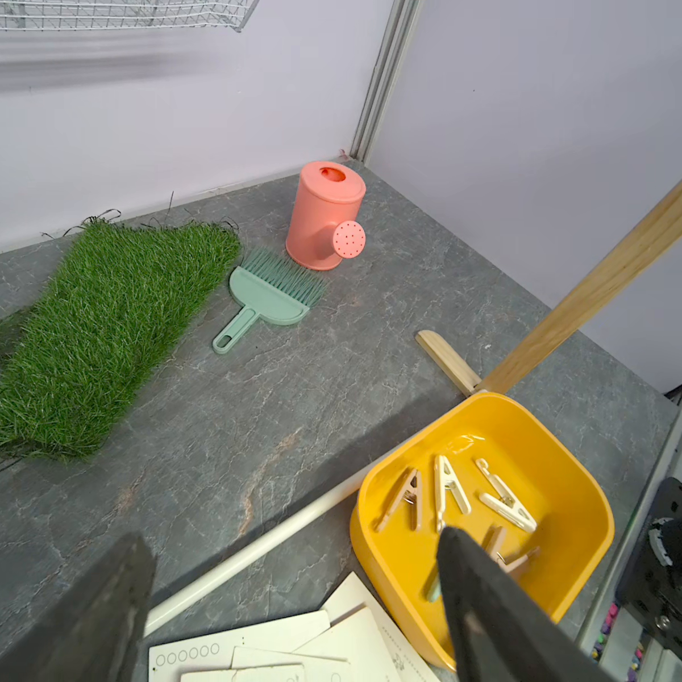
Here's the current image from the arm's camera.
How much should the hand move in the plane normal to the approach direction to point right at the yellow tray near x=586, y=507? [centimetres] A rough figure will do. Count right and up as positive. [30, -23]
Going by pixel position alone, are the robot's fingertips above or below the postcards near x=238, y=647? above
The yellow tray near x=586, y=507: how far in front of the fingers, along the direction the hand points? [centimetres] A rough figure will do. 21
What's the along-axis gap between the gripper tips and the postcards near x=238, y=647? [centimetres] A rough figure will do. 10
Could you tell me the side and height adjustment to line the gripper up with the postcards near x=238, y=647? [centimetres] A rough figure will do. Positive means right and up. [-4, -25]
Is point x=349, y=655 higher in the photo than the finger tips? no
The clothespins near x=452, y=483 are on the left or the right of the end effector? right
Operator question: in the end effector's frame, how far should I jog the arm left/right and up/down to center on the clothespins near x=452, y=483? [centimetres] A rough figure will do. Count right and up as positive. [18, -23]
